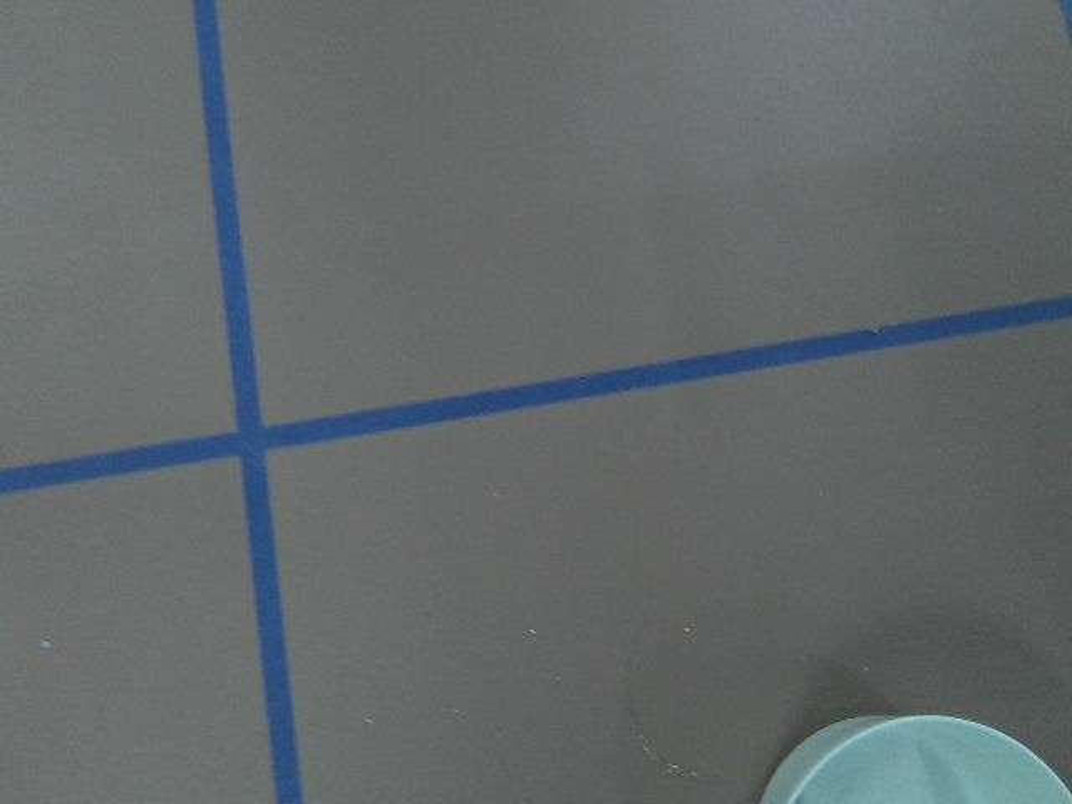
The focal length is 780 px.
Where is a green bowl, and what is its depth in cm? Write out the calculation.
Position in the image: (922, 757)
Endpoints: (786, 759), (1039, 759)
Apparent size = 1039 − 786 = 253 px
Real size ≈ 9.6 cm
Depth = focal length × real size ÷ apparent size = 780 × 9.6 ÷ 253 = 29.6 cm
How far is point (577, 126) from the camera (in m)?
0.327
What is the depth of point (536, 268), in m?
0.319
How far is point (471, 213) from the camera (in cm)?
32.0
